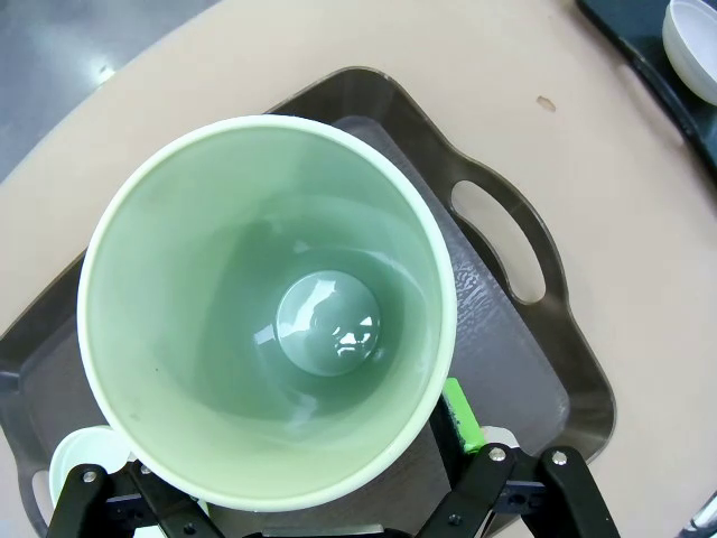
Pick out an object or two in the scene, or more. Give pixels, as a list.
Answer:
- clear mat [511, 349]

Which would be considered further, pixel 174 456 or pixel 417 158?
pixel 417 158

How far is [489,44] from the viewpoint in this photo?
0.27 metres

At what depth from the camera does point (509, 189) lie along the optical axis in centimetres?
21.2

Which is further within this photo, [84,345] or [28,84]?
[28,84]

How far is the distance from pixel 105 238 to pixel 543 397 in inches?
9.65

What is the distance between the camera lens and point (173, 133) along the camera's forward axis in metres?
0.27

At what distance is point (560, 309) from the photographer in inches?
8.43

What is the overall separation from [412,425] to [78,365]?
275mm

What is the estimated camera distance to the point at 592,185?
0.812ft

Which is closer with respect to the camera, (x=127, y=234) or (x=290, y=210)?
(x=127, y=234)

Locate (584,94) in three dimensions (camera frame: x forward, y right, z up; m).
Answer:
(0.257, 0.182, 0.141)

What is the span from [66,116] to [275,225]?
301 mm

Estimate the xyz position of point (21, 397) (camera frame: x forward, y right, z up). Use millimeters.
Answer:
(250, -273, -100)

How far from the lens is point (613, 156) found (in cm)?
24.9

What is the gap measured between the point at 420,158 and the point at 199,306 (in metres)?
0.17

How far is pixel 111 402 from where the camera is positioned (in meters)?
0.08

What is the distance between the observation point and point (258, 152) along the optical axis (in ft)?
0.31
